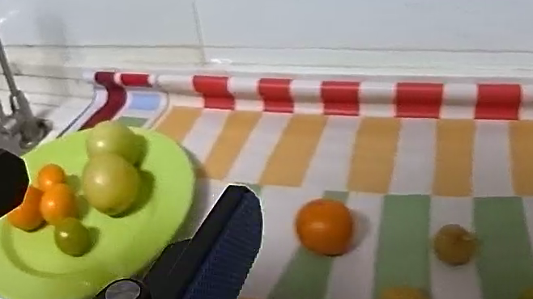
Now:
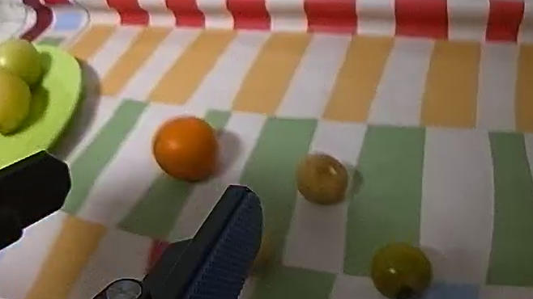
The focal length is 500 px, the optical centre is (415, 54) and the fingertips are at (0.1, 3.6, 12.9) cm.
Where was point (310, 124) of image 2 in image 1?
[423, 199]
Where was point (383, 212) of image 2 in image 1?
[503, 268]
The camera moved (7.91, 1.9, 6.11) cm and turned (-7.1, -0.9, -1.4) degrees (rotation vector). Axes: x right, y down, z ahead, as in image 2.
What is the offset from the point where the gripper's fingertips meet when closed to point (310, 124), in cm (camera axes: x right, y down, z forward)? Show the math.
Same point in image 1: (423, 199)
Lens distortion: small
Without the rotation = (423, 199) rotated by (7.1, 0.9, 1.4) degrees = (428, 134)
Parallax in x = 428 - 310 = 118 px
Pixels from centre = 428 - 415 = 13 px
Depth = (focal length · move right - pixels from centre · move ahead) / parallax = (500 · 7.91 - 13 · 6.11) / 118 = (3955 - 79.43) / 118 = 3875.57 / 118 = 32.8 cm
Right of the camera ≈ -7.1 cm
Down from the camera ≈ 4.7 cm
Offset = (right, down, depth) - fingertips = (-7.1, 4.7, 32.8) - (0.1, 3.6, 12.9) = (-7.2, 1.1, 19.9) cm
Is that point where the fingertips would close? no
